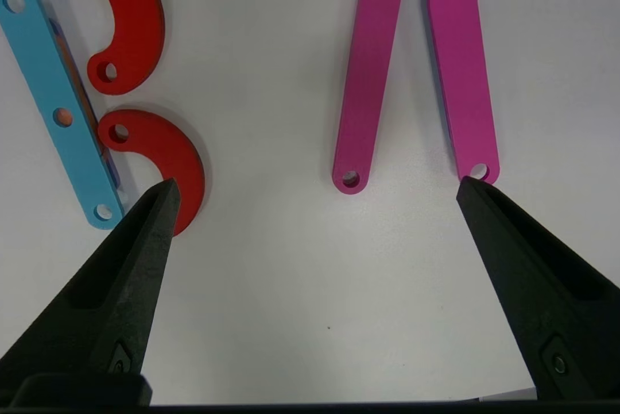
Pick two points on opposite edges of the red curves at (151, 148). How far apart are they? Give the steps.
True size: about 6.2 cm
Edges: (121, 109), (199, 209)
Size in the image = sqrt((199 - 121)^2 + (209 - 109)^2) = 127 px
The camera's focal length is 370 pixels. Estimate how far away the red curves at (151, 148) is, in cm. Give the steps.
Distance = focal length * true size / size in the image = 370 * 6.2 / 127 = 18.1 cm
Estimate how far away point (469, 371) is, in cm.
24.0
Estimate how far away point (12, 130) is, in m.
0.192
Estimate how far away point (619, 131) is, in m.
0.184
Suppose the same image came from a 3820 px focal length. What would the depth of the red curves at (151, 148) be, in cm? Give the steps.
Distance = focal length * true size / size in the image = 3820 * 6.2 / 127 = 186.5 cm
